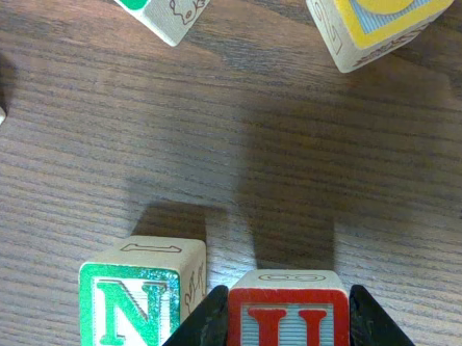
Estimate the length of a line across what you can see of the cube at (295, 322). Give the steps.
Real size ~ 2.7 cm
Opposite edges: (229, 322), (349, 322)
Size in the image = 349 - 229 = 120 px
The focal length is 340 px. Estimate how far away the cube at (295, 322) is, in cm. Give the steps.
Depth = focal length * real size / size in the image = 340 * 2.7 / 120 = 7.7 cm
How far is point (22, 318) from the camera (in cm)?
13.0
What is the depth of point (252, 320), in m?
0.077
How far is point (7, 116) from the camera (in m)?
0.121
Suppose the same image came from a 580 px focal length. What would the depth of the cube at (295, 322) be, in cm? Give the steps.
Depth = focal length * real size / size in the image = 580 * 2.7 / 120 = 13.1 cm
